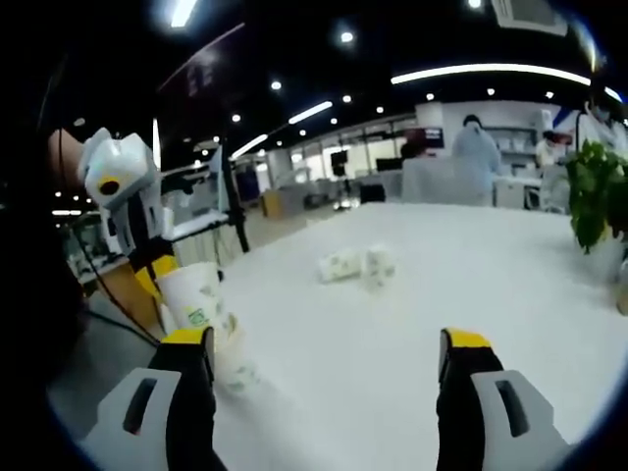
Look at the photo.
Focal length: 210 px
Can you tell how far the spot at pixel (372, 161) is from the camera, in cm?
Roughly 515.3 cm.
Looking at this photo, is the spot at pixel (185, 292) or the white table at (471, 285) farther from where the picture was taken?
Looks like the white table at (471, 285).
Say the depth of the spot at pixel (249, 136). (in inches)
Around 190.3 in.
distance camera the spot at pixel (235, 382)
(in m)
About 0.167 m from the camera.
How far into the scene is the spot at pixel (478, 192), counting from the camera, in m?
About 0.834 m from the camera.
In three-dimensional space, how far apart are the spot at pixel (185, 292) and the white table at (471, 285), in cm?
My estimate is 42.9 cm.
